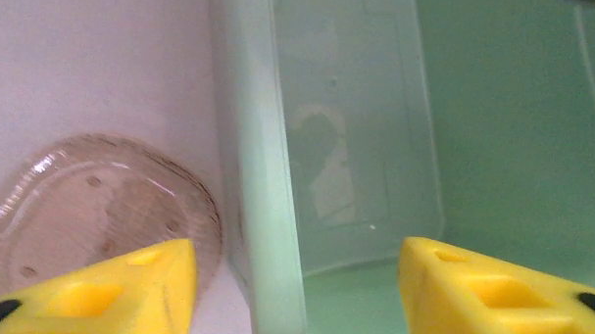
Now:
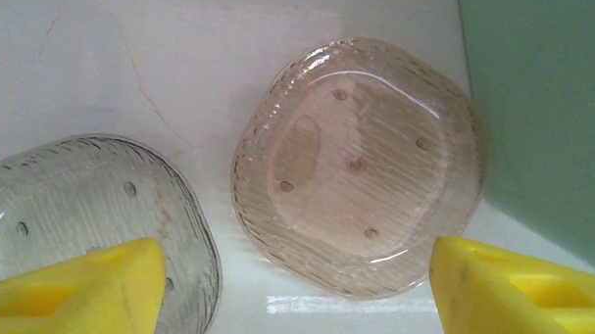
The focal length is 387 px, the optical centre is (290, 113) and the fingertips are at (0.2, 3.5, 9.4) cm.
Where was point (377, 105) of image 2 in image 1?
[131, 191]
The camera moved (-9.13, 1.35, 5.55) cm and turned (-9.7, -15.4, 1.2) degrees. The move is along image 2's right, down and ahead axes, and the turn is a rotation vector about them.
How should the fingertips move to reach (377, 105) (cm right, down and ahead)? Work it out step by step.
Match in image 1: (131, 191)
Lens distortion: small
Corrected for the turn = (131, 191) rotated by (9.7, 15.4, -1.2) degrees = (246, 123)
Shift in x = 246 − 377 = -131 px
Pixels from centre = 246 − 290 = -44 px
Depth = (focal length × move right − pixels from centre × move ahead) ÷ shift = (387 × (-9.13) − (-44) × 5.55) ÷ (-131) = (-3533.31 − (-244.2)) ÷ (-131) = -3289.11 ÷ (-131) = 25.1 cm
Right of the camera = (x − centre x) × depth ÷ focal length = (377 − 290) × 25.1 ÷ 387 = 5.6 cm
Down from the camera = (y − centre y) × depth ÷ focal length = (105 − 113) × 25.1 ÷ 387 = -0.5 cm
Offset = (right, down, depth) − fingertips = (5.6, -0.5, 25.1) − (0.2, 3.5, 9.4) = (5.4, -4.0, 15.7) cm
Would the fingertips close on that exact spot? no
